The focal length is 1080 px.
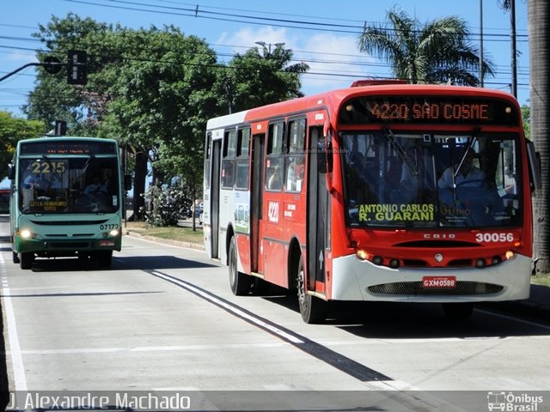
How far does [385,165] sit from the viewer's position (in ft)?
43.0

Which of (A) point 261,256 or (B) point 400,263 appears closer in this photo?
(B) point 400,263

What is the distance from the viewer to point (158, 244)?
141ft

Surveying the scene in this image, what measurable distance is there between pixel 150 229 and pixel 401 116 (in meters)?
39.6

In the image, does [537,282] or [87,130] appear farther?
[87,130]

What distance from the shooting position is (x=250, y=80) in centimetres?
4772

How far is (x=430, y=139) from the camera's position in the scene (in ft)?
43.3

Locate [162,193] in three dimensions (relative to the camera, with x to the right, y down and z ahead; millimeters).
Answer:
(-5603, -623, 53781)

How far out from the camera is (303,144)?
48.1ft

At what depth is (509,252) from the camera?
43.3 ft

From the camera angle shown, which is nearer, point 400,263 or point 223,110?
point 400,263

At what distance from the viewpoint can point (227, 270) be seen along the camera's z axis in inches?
985

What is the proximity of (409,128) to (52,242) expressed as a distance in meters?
14.2

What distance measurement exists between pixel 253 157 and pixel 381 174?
15.9 feet

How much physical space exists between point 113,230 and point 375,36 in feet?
52.6

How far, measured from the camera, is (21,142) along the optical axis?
25.7m

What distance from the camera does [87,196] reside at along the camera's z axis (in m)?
25.8

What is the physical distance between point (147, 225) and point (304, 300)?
41435 mm

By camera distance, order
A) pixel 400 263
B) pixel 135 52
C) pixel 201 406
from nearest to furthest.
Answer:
1. pixel 201 406
2. pixel 400 263
3. pixel 135 52

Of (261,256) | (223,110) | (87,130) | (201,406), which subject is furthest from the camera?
(87,130)

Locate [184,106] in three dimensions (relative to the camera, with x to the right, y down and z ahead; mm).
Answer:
(-4137, -4530, 49125)

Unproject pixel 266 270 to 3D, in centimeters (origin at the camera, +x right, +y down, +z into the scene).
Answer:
(-13, 100, 1656)

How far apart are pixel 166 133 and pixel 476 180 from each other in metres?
37.2
